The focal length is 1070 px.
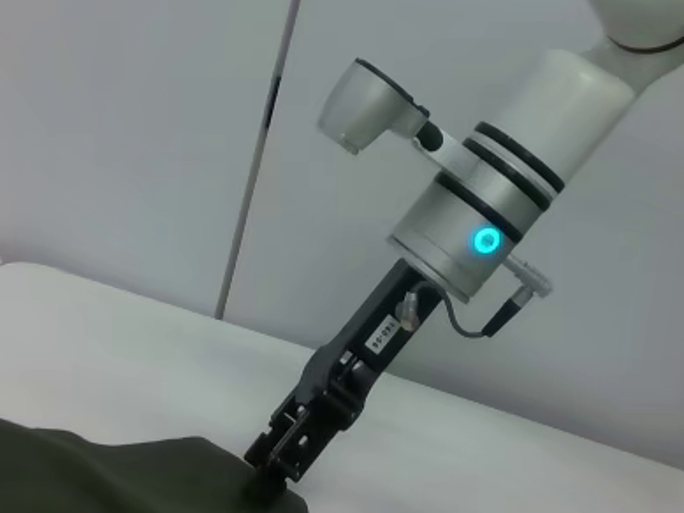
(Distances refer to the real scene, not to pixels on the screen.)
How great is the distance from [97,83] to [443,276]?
41.8cm

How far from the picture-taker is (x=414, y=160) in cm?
81.4

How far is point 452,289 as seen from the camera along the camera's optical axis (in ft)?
1.76

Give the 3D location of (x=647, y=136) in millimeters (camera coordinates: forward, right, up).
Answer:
(787, 218, 87)

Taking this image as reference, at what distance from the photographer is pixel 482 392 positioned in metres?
0.84

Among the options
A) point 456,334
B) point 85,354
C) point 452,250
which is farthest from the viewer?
point 456,334

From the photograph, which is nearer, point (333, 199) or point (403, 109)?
point (403, 109)

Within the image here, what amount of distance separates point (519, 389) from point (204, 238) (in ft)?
0.89

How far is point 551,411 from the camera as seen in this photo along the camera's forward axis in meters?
0.84

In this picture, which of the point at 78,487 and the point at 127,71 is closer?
the point at 78,487

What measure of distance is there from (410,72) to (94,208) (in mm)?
279

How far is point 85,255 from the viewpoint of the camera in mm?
874

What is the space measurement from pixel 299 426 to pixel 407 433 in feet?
0.64

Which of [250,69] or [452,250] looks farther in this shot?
[250,69]

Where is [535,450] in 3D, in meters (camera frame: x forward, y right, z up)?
(0.774, 0.135, -0.137)

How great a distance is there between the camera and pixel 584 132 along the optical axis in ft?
1.78

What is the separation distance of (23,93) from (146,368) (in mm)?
273

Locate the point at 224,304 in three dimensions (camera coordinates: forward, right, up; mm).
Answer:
(862, -95, -39)

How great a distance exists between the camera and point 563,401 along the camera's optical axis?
84.0 cm

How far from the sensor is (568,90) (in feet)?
1.77

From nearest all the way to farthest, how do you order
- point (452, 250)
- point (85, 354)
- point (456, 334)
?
point (452, 250), point (85, 354), point (456, 334)

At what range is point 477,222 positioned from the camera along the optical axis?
1.755 ft

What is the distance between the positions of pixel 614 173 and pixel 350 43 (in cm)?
21.5
